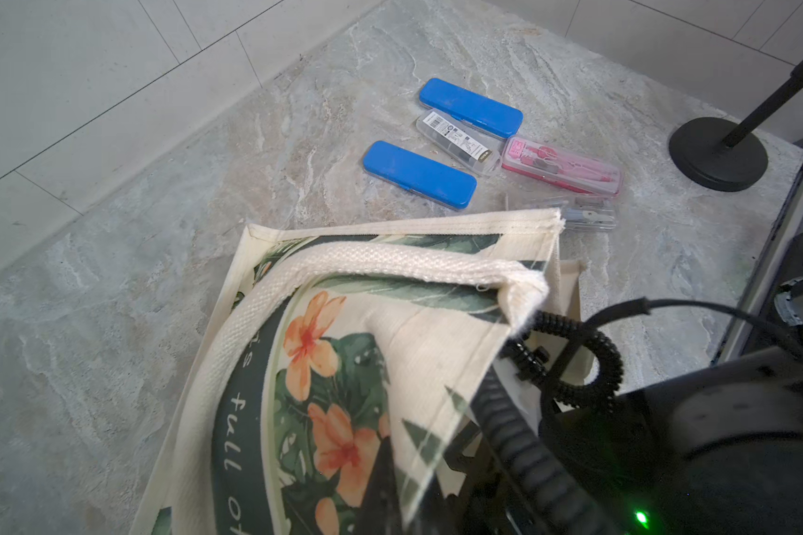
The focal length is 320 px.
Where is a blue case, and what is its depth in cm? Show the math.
Position in the image: (447, 185)
Edges: (365, 154), (472, 195)
Span in the image = √((472 − 365)² + (195 − 154)²) = 115 px
Physical span ≈ 16.1 cm
Distance from the camera = focal length × physical span ÷ span in the image = 320 × 16.1 ÷ 115 = 44.8 cm
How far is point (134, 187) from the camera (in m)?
0.45
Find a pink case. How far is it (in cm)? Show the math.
Position in the image: (572, 172)
Edges: (505, 150), (621, 186)
Span in the image = √((621 − 505)² + (186 − 150)²) = 121 px
Physical span ≈ 15.7 cm
Distance from the camera = focal length × physical span ÷ span in the image = 320 × 15.7 ÷ 121 = 41.5 cm
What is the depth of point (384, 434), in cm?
9.3
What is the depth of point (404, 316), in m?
0.11
